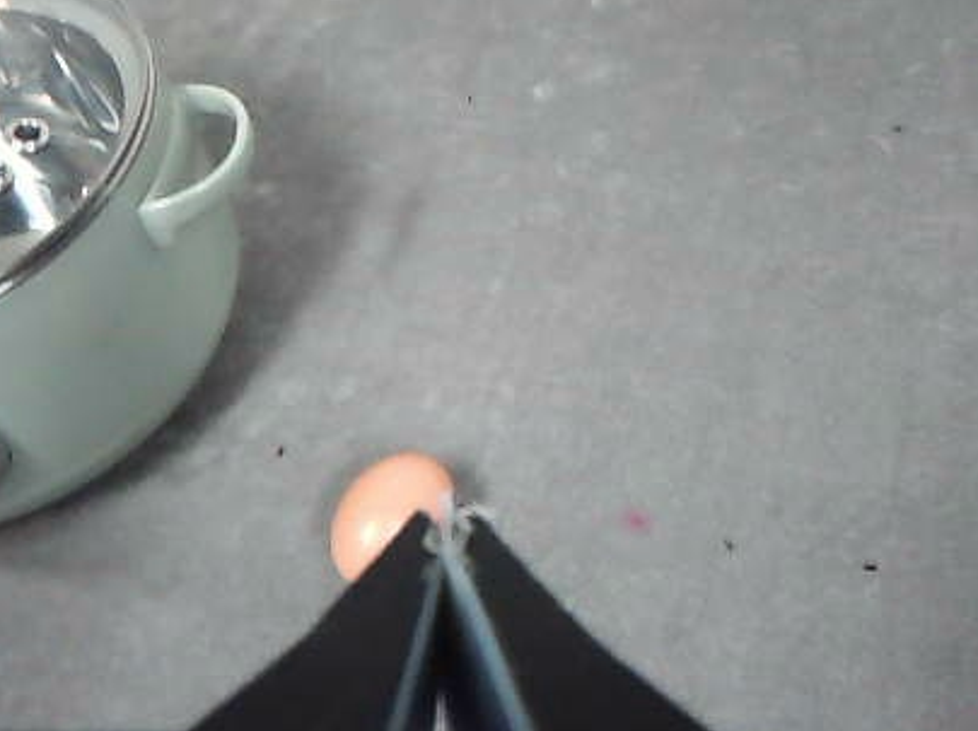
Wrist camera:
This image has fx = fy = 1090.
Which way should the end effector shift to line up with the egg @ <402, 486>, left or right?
Confirmed: left.
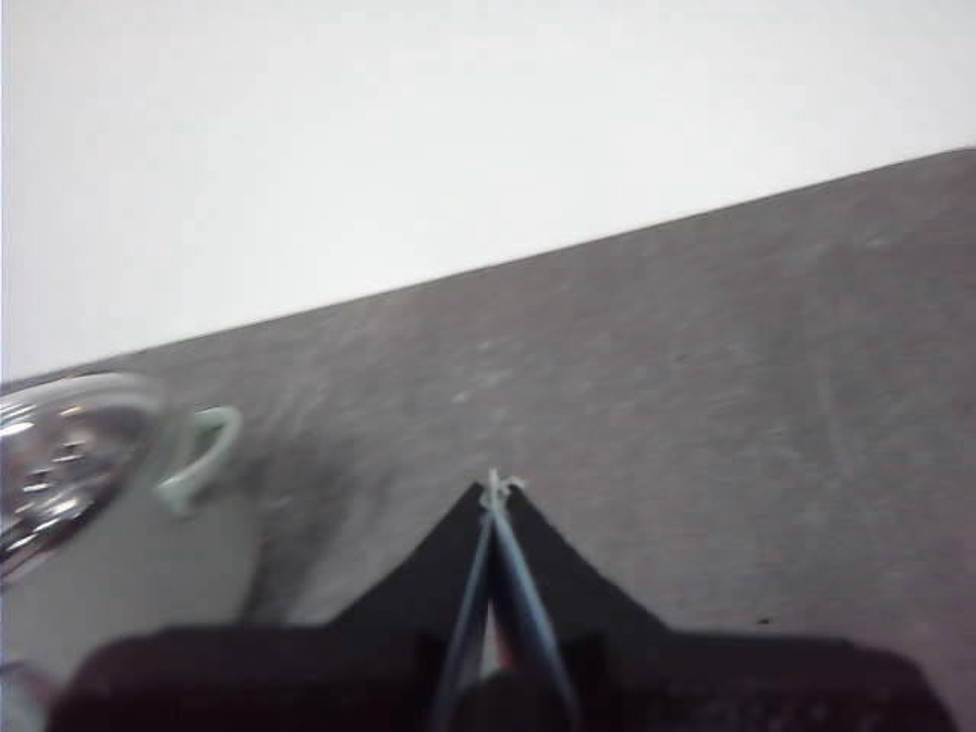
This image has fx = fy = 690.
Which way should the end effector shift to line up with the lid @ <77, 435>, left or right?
Confirmed: left.
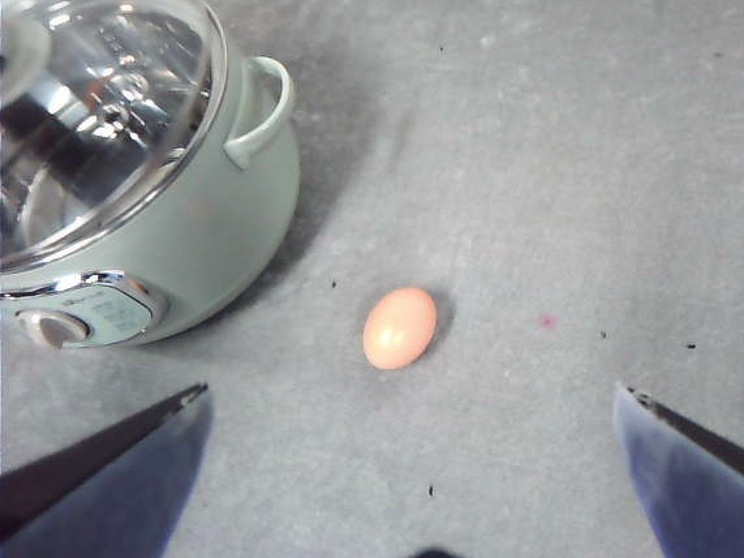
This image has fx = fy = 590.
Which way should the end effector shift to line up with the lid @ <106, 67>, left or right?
Confirmed: left.
